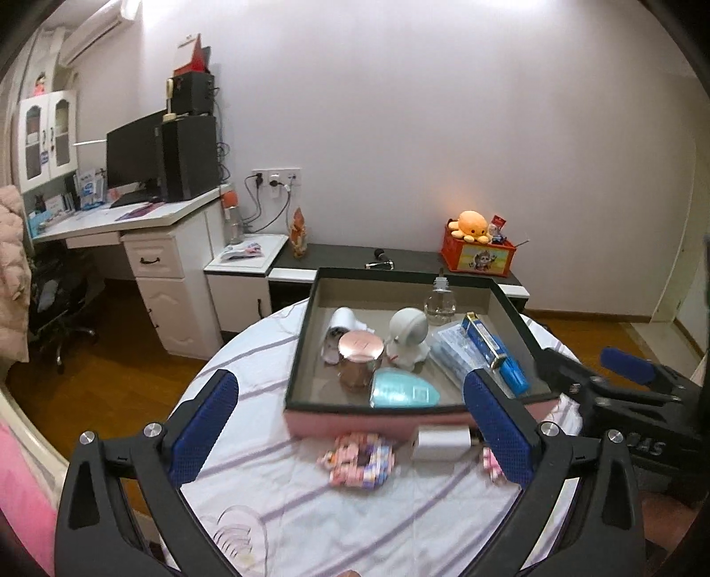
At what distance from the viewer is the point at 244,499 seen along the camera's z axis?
6.64 inches

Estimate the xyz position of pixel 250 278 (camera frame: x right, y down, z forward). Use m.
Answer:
(-0.403, -0.057, 1.081)

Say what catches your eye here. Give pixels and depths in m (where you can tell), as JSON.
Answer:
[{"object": "shiny copper-lidded jar", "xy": [360, 355], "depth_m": 0.256}, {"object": "shallow square box", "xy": [306, 342]}, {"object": "round striped-cloth table", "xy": [249, 444], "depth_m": 0.217}, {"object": "silver metal block", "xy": [442, 440], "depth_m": 0.199}]

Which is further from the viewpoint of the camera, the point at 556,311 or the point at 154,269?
the point at 556,311

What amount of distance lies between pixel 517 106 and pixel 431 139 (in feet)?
1.762

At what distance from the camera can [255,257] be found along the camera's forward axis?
3.775 feet

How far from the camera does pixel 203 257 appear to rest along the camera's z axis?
3.494 ft

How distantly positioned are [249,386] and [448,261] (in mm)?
1180

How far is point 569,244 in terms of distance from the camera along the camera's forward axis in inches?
50.80

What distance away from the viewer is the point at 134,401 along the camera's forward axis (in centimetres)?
91.2

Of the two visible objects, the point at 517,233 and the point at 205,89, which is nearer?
the point at 205,89

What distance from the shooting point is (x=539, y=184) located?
1.138 m

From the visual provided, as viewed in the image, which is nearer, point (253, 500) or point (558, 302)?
point (253, 500)

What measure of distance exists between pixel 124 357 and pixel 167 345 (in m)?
0.338

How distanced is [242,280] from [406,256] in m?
0.775

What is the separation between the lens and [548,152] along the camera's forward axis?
3.386 feet

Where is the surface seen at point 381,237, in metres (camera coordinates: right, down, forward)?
(0.168, -0.279, 1.370)

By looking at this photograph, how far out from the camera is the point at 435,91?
0.966 meters
